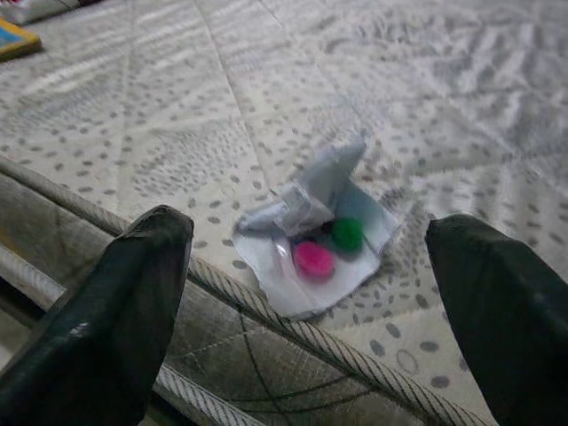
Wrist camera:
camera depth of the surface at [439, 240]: 3.8 inches.
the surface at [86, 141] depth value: 11.1 inches.
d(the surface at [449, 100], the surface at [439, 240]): 11.2 inches.
